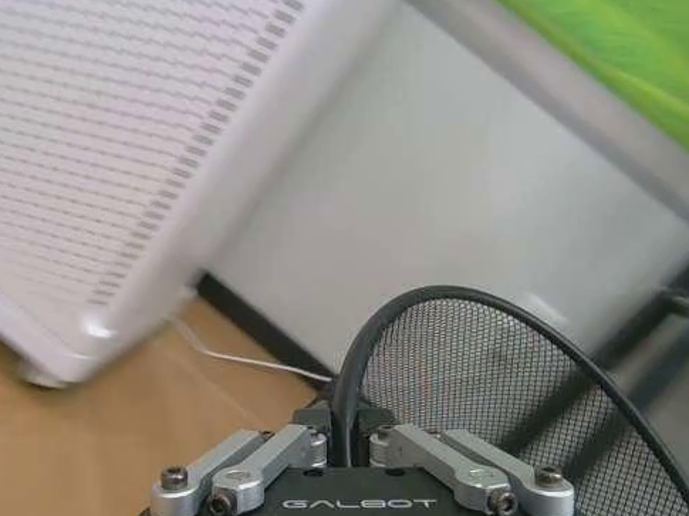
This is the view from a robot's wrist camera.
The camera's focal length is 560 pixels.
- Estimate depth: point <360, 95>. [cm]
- Approx. 99.6 cm
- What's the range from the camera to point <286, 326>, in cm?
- Approx. 109.4 cm
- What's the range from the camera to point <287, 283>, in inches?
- Approx. 42.5 in
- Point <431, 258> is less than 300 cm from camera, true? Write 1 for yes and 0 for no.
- 1
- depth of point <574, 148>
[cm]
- Approx. 97.8 cm
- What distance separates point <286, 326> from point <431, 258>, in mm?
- Approx. 309 mm
